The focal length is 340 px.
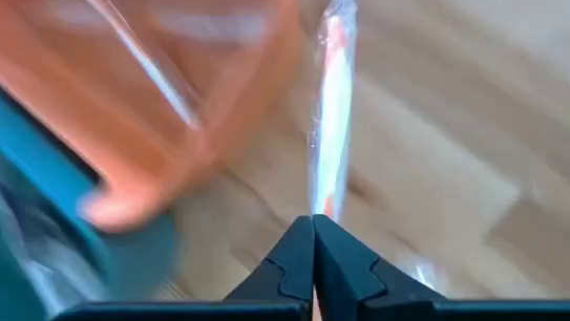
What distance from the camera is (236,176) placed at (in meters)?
0.204

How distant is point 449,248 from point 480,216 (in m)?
0.022

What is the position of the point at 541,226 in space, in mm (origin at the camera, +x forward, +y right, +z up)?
(163, 125, -32)

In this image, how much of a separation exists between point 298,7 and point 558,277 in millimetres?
189

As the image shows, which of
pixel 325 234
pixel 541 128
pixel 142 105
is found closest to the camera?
pixel 325 234

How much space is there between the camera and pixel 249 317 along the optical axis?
3.3cm

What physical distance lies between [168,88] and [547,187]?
0.677 ft

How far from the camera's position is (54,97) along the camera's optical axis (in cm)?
18.5

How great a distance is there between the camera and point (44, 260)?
202 mm

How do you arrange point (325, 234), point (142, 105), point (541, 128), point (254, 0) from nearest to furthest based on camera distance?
point (325, 234), point (541, 128), point (254, 0), point (142, 105)

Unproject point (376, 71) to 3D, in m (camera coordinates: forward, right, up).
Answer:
(0.180, 0.048, 0.046)

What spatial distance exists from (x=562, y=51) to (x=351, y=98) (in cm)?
9.8

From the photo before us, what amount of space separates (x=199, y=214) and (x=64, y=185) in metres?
0.081

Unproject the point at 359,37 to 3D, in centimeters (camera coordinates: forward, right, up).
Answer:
(18.1, 3.9, 6.5)

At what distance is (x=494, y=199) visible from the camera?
0.551ft

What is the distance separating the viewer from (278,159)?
0.196 meters

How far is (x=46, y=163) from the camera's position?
0.497 ft

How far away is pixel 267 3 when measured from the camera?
183 millimetres

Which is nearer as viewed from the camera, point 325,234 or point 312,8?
point 325,234

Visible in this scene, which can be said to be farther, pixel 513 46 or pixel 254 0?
pixel 254 0

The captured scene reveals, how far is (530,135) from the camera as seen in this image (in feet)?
0.533

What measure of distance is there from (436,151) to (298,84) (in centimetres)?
8.1
